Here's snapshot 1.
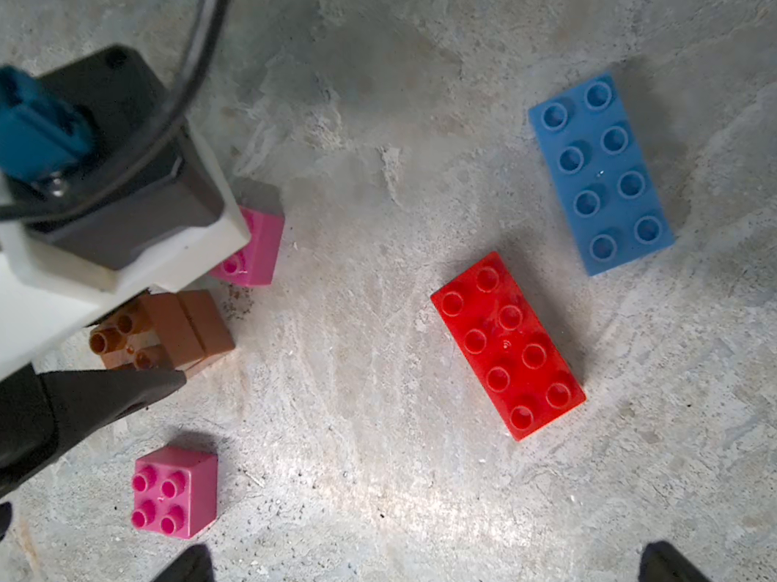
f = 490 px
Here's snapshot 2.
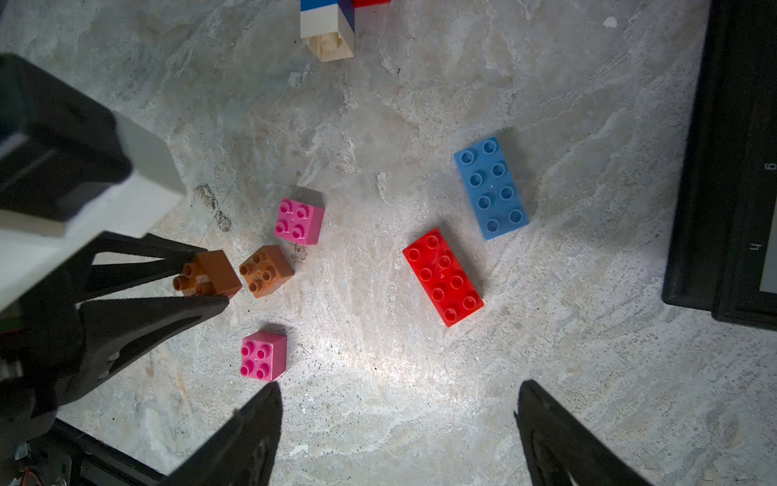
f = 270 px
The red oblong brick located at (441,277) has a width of 0.031 m.
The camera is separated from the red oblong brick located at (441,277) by 0.198 m.
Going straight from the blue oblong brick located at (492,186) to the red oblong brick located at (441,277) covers 0.069 m.
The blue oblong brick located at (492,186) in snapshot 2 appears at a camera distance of 0.188 m.
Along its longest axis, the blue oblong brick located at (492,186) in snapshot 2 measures 0.061 m.
